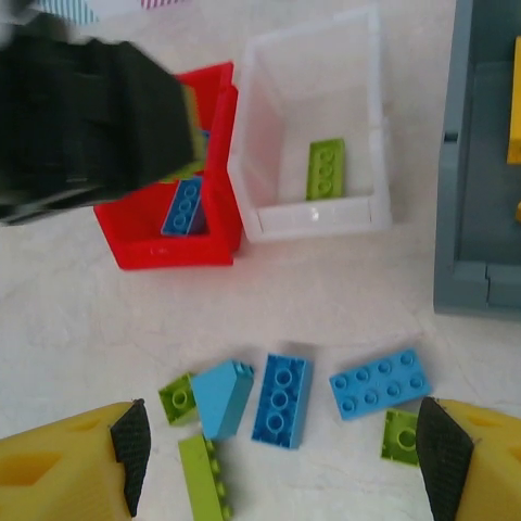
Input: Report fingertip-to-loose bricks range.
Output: 0.233 m
